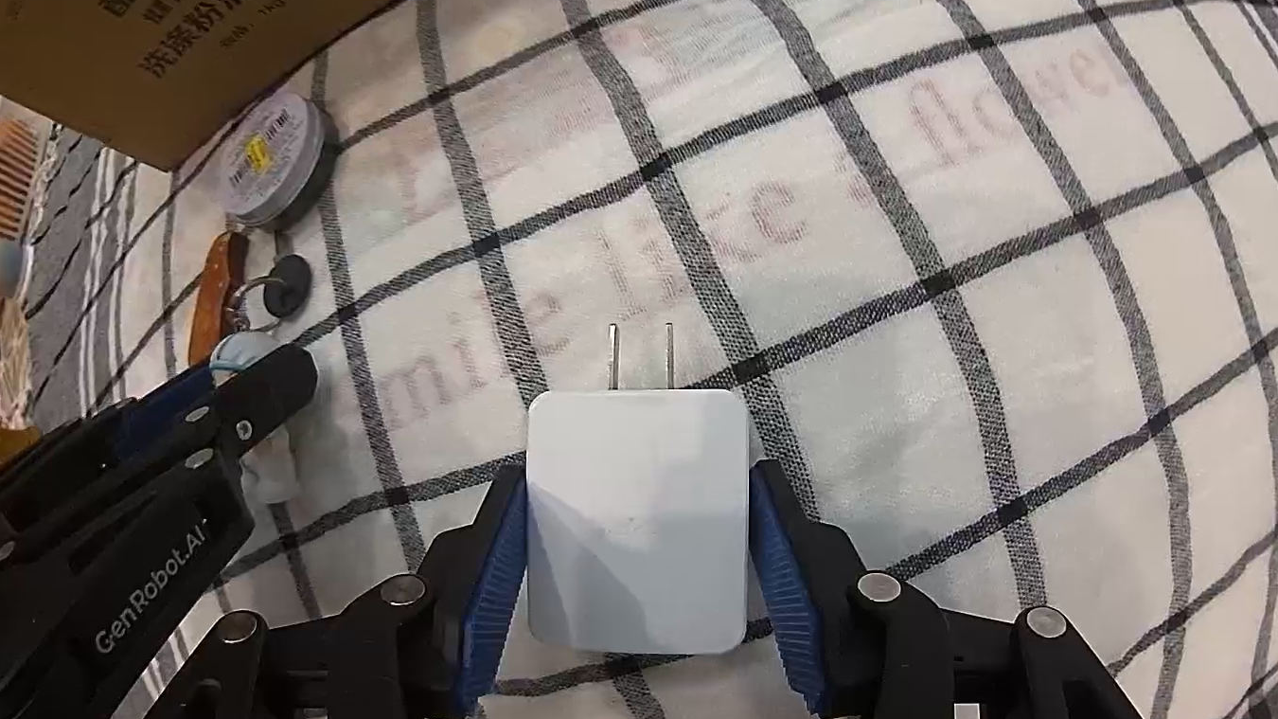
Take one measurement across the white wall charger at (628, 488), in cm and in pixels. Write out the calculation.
Actual span ≈ 4.4 cm
Endpoints: (528, 487), (748, 491)
Span in the image = √((748 - 528)² + (491 - 487)²) = 220 px
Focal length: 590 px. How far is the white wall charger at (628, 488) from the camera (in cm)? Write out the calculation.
Depth = focal length · actual span / span in the image = 590 · 4.4 / 220 = 11.8 cm
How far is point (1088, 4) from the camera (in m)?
0.128
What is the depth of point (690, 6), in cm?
15.8
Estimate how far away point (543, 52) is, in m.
0.166
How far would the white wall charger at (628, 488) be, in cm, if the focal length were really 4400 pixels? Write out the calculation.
Depth = focal length · actual span / span in the image = 4400 · 4.4 / 220 = 88.0 cm
